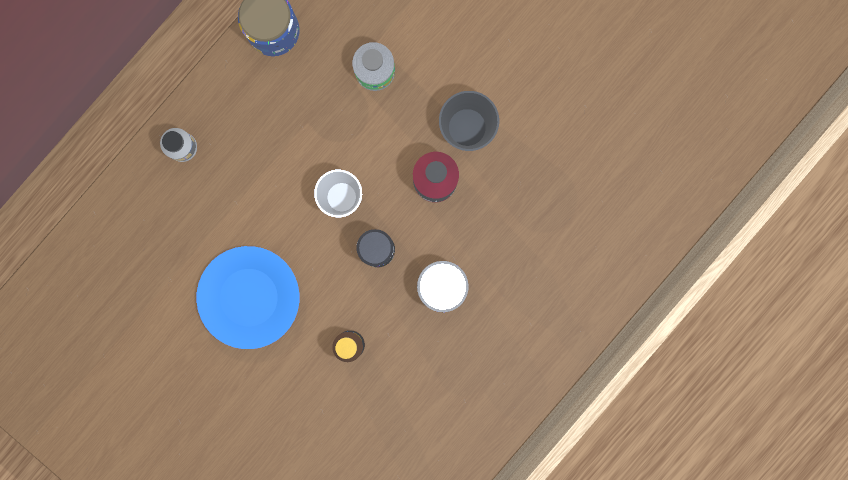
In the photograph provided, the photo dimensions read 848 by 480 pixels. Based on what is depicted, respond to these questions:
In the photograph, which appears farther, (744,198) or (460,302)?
(744,198)

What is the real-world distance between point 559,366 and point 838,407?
3.194ft

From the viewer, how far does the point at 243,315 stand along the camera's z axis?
2409mm

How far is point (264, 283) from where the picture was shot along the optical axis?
94.89 inches

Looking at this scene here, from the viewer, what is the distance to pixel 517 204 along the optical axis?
241.8 cm

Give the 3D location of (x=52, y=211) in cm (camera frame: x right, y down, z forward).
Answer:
(-73.4, -5.6, 316.5)

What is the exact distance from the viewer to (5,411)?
2409mm

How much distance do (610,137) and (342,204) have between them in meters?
0.417

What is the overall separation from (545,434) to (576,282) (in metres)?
0.237

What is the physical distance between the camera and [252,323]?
7.902 feet

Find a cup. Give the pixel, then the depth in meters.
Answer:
(338,193), 2.414 meters

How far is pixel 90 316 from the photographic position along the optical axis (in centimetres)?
241.3

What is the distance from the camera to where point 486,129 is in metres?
2.408

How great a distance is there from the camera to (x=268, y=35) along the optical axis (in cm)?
228.2

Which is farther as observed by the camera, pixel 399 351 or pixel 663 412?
pixel 663 412

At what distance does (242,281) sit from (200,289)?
0.209 ft

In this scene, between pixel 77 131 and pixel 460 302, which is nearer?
pixel 460 302

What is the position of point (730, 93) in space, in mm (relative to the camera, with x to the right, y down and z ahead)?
(464, -222, 2423)
